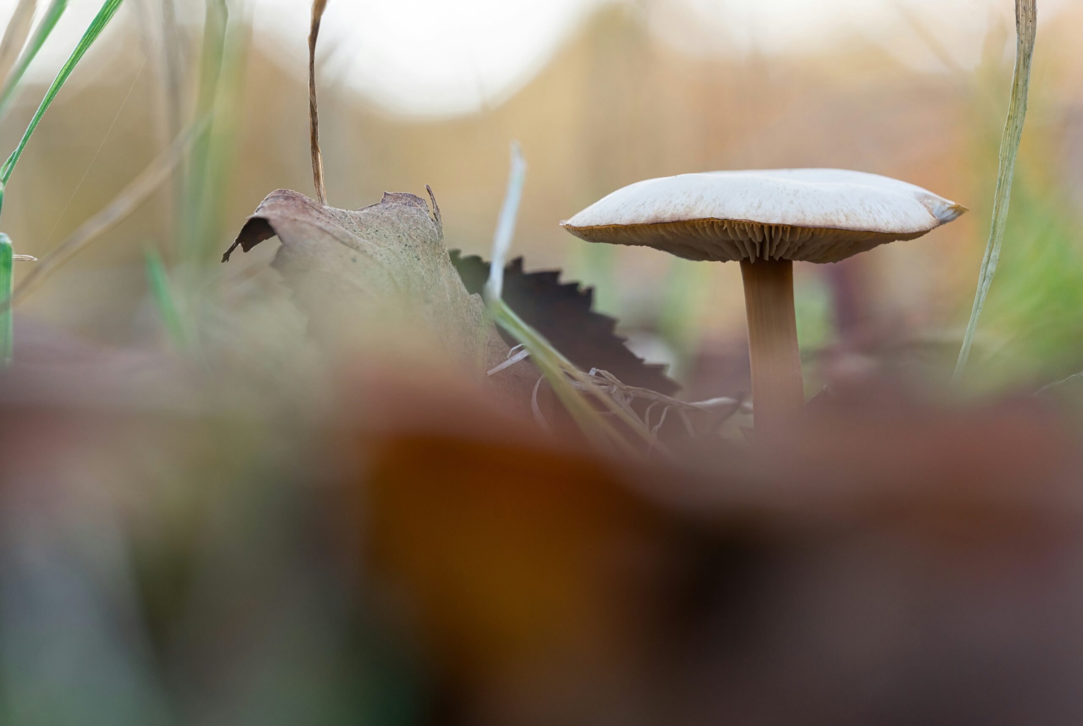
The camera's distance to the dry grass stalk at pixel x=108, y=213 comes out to 12.0 cm.
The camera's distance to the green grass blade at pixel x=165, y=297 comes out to 10.2 cm.
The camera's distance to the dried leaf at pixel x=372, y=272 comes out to 12.6 cm.
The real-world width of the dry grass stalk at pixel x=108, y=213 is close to 0.3 cm.
